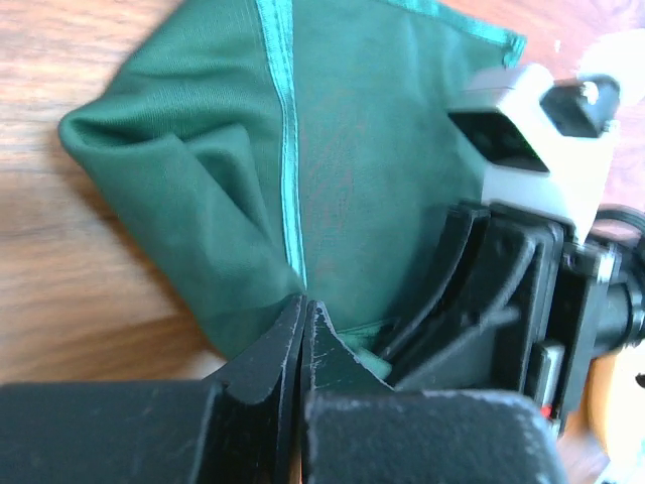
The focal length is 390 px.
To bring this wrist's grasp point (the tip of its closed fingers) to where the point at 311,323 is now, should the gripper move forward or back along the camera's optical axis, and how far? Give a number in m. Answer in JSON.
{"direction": "back", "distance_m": 0.032}

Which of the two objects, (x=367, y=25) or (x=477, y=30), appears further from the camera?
(x=477, y=30)

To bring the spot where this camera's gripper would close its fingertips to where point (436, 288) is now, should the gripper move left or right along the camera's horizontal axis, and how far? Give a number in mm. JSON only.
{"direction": "right", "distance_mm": 58}

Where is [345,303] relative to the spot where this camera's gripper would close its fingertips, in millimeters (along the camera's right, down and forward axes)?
(16, 3, 41)

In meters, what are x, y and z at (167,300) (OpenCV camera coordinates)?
(-0.057, 0.020, 0.139)

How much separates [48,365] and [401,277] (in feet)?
0.519

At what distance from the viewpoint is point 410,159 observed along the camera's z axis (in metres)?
0.211

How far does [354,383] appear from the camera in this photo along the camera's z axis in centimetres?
7.5

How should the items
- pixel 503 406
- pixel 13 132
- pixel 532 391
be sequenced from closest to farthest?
pixel 503 406 → pixel 13 132 → pixel 532 391

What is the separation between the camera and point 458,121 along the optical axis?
185 mm

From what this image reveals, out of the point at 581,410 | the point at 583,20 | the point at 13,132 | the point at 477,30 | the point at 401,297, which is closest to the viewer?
the point at 13,132

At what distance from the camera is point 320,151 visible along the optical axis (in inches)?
6.82

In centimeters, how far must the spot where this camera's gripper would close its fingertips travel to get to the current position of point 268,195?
4.6

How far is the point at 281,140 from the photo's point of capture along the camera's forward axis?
0.151 metres

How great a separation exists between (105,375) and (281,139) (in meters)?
0.103

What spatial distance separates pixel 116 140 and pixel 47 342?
6.4 cm

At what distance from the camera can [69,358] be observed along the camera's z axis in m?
0.121

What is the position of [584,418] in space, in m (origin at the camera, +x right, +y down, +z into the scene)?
(0.283, 0.193, 0.432)

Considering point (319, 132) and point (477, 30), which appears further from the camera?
point (477, 30)

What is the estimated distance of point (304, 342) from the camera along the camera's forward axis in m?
0.102

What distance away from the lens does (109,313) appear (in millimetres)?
127

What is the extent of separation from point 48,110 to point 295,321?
3.72 inches

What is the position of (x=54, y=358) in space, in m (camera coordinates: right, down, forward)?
(-0.084, 0.035, 0.119)

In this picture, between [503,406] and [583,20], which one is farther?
[583,20]

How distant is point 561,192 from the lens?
0.521 feet

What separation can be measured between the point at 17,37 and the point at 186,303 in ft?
0.293

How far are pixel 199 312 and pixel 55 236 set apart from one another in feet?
0.160
